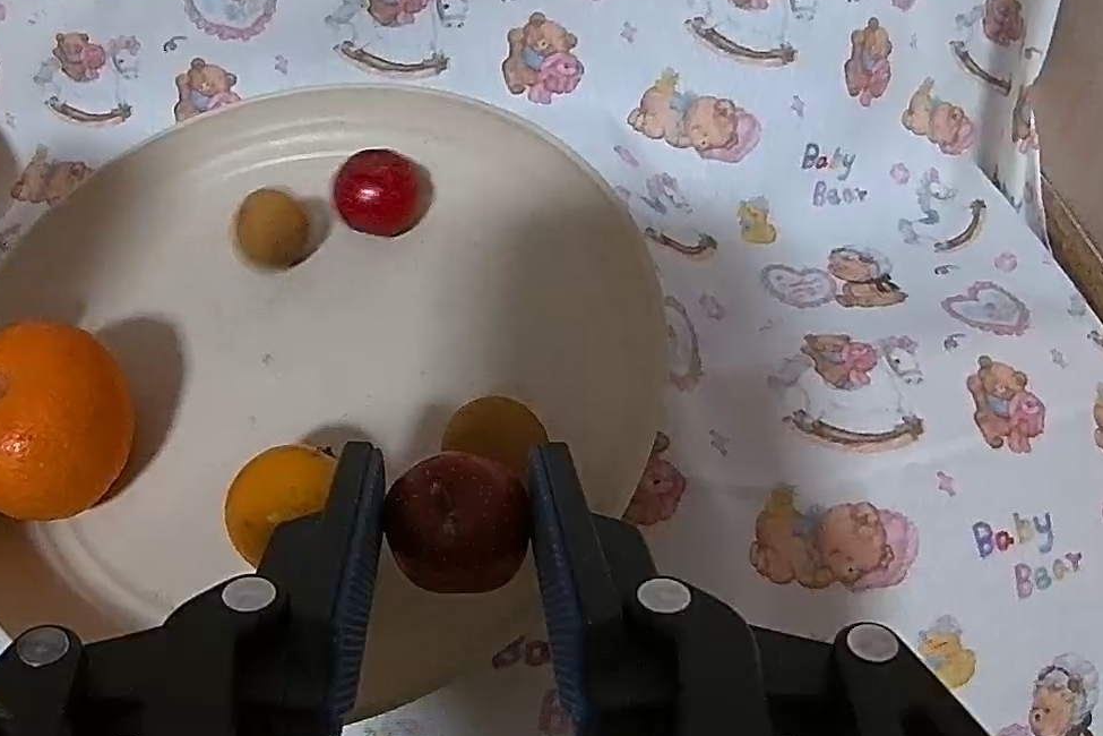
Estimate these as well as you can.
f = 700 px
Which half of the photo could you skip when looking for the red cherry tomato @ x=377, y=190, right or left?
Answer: right
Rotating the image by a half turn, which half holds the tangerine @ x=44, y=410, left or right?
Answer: right
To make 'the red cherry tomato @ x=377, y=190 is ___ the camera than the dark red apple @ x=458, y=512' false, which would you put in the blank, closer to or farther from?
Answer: closer to
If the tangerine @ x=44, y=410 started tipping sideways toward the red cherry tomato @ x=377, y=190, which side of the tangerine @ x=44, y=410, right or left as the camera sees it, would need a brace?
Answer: right
